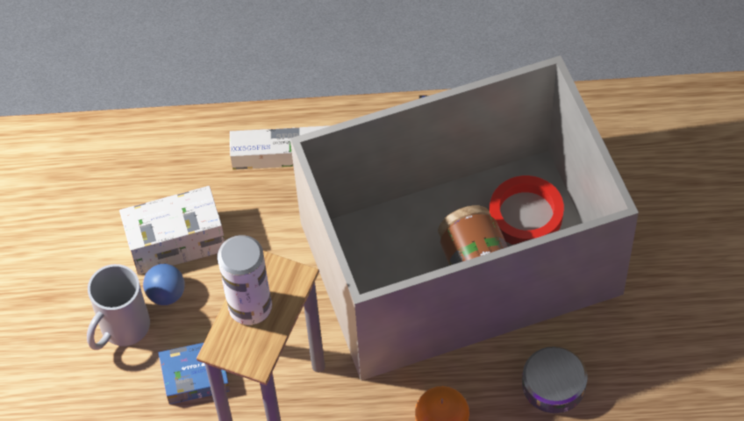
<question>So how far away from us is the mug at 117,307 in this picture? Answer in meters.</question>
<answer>2.43 meters</answer>
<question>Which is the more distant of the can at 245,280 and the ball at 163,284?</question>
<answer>the ball</answer>
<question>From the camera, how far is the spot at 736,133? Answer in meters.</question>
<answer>2.67 meters</answer>
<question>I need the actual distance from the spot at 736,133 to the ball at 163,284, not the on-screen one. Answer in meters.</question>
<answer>0.85 meters</answer>
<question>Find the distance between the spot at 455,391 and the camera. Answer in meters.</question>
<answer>2.41 meters</answer>
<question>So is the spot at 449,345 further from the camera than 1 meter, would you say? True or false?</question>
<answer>true</answer>
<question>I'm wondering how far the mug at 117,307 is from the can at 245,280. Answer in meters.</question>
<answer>0.34 meters</answer>
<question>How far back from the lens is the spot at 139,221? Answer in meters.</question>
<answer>2.54 meters</answer>
